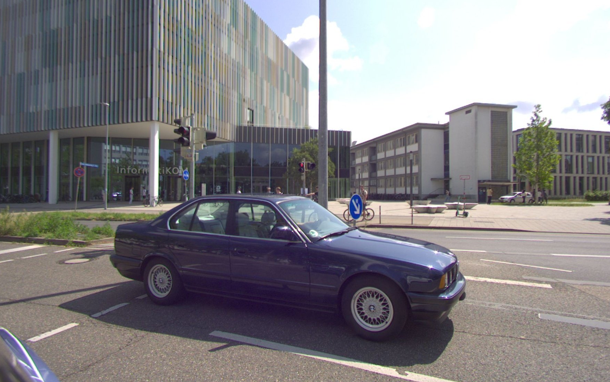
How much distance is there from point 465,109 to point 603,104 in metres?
27.5

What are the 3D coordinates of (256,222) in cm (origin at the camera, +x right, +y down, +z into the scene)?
(-75, 47, 537)

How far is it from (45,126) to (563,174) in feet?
263

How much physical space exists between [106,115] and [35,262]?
32.3 metres

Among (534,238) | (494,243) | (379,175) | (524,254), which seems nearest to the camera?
(524,254)

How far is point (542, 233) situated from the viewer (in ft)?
46.0

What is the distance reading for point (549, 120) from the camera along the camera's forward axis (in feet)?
106

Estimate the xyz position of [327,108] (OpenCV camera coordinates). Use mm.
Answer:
(531, -1913, 8219)

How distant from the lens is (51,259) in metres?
7.47

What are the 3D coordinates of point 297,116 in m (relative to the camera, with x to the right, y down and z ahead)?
(-1.50, -14.60, 68.97)

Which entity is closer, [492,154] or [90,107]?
[90,107]

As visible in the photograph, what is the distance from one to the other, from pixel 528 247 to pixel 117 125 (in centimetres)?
3629

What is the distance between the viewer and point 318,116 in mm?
8156

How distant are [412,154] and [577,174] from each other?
3509cm

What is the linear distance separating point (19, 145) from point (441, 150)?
200ft

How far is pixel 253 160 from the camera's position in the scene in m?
47.2

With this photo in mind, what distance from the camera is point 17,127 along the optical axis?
39.4 m

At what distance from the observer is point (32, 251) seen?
8.53 metres

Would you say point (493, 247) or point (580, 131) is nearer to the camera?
point (493, 247)

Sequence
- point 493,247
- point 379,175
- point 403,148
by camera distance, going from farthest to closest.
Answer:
point 379,175, point 403,148, point 493,247

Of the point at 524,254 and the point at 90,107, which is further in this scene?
the point at 90,107

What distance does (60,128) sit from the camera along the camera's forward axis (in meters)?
36.9

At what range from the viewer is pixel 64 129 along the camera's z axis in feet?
120
